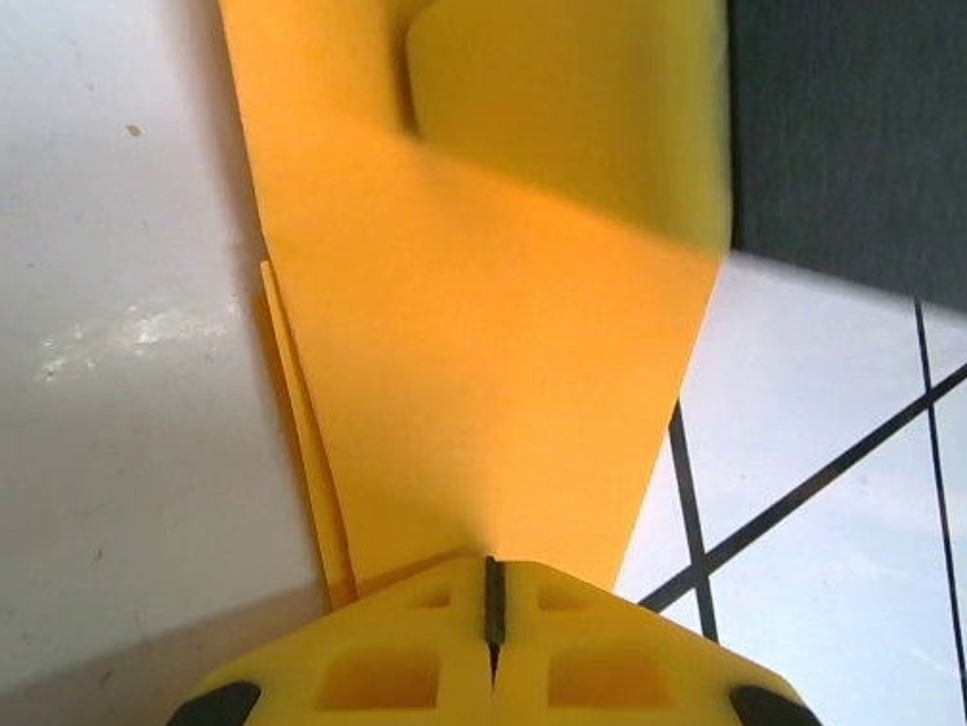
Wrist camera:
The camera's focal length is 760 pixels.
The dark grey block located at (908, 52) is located 73 mm from the end effector's fingertips.
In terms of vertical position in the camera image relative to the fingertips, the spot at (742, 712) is further down.
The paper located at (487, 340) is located 32 mm from the end effector's fingertips.
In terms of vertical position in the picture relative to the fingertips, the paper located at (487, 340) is further up.
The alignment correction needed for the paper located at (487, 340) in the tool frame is 1 mm to the left and 27 mm up.
